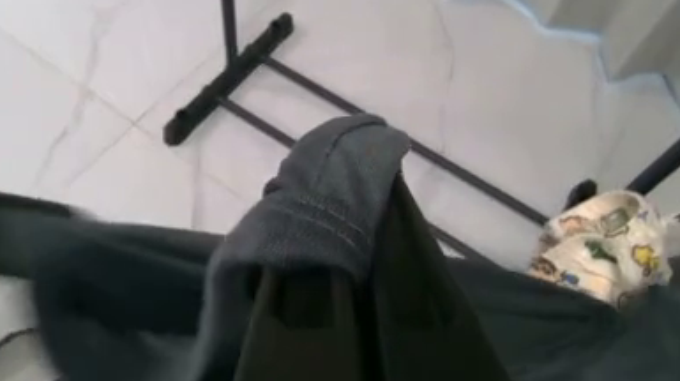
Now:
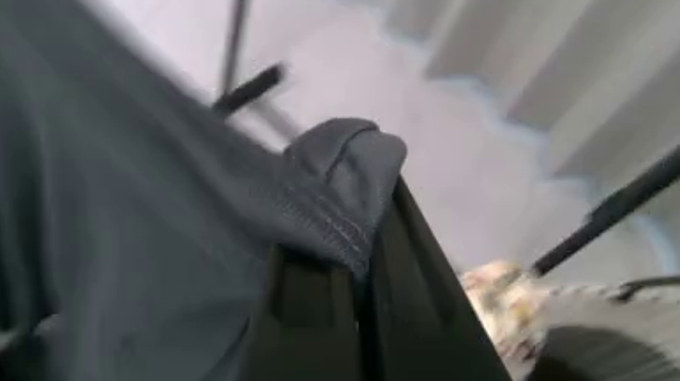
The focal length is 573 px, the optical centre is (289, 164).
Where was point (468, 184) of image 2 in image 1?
[523, 104]
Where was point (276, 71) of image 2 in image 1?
[280, 26]
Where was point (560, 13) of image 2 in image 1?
out of view
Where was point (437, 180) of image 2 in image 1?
[487, 107]
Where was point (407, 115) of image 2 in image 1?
[438, 41]
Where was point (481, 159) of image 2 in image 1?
[532, 73]
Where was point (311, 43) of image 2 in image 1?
out of view
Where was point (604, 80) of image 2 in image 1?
out of view
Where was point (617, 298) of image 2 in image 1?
out of view
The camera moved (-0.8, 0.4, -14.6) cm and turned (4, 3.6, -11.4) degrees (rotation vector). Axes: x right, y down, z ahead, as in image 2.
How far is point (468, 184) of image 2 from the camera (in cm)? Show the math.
Match in image 1: (523, 104)
Lens distortion: small
Without the rotation = (523, 104) rotated by (-4, -3.6, 11.4) degrees = (485, 188)
Parallax in x = 485 − 468 = 17 px
Pixels from centre = 485 − 289 = 196 px
Depth = (focal length × move right − pixels from centre × move ahead) ÷ parallax = (573 × (-0.8) − 196 × (-14.6)) ÷ 17 = (-458.4 − (-2861.6)) ÷ 17 = 2403.2 ÷ 17 = 141.4 cm
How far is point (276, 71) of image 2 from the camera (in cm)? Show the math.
Match in image 1: (280, 26)
Lens distortion: small
Without the rotation = (280, 26) rotated by (-4, -3.6, 11.4) degrees = (268, 65)
Parallax in x = 268 − 276 = -8 px, too small to triangulate
Depth ≈ 142.0 cm
